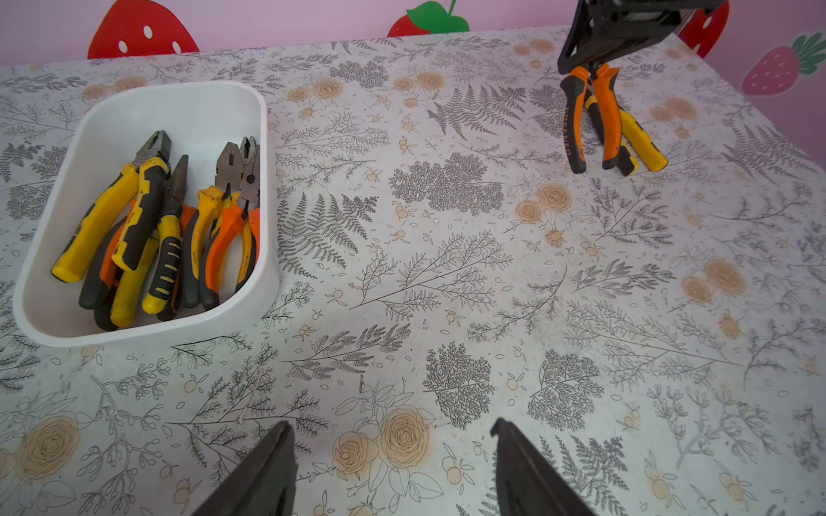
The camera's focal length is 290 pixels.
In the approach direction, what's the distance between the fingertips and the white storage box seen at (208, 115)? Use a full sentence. The forward distance from the fingertips along the tool axis to the white storage box seen at (208, 115) is 286 mm.
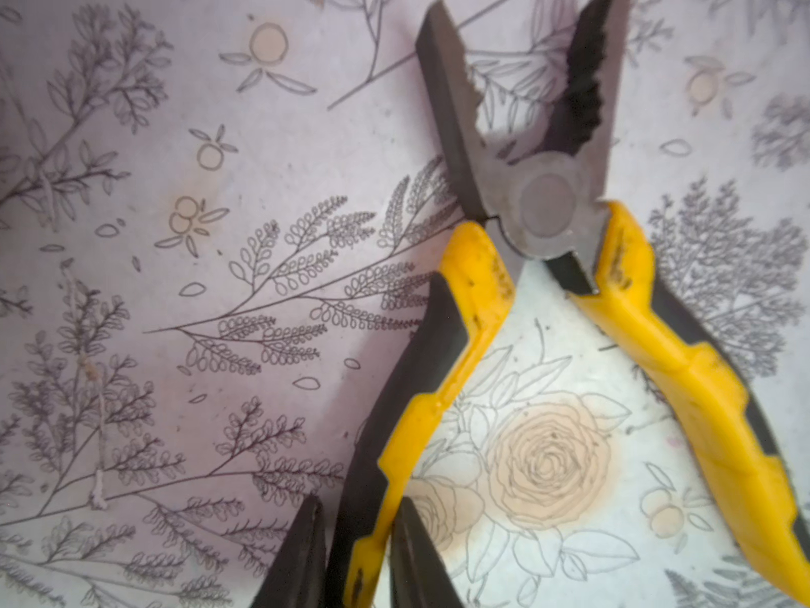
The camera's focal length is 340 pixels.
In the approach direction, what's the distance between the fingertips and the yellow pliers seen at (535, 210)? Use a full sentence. The forward distance from the fingertips along the tool axis to the yellow pliers seen at (535, 210) is 10 mm.
